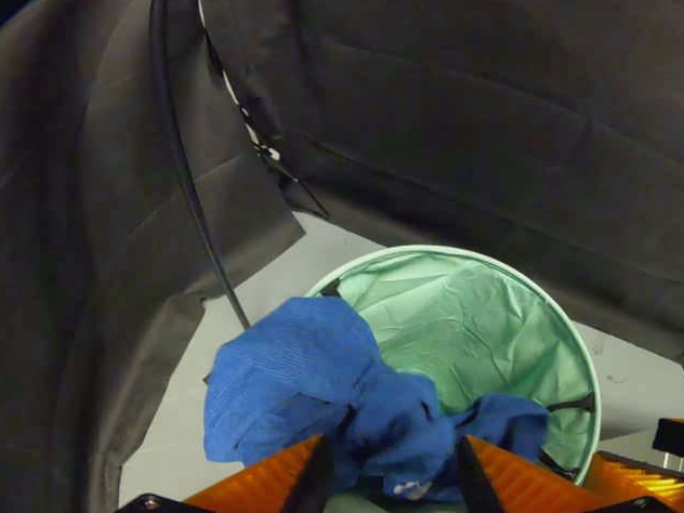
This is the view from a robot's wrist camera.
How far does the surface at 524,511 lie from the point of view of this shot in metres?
0.065 m
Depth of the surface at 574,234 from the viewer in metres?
0.552 m
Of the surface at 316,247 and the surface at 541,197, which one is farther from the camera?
the surface at 316,247
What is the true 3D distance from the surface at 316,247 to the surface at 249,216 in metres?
0.170 m
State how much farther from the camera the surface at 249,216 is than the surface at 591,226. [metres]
0.211 m
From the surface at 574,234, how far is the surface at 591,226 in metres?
0.041 m
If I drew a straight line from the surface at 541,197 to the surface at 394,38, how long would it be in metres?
0.409 m
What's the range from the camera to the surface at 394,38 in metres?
0.456 m
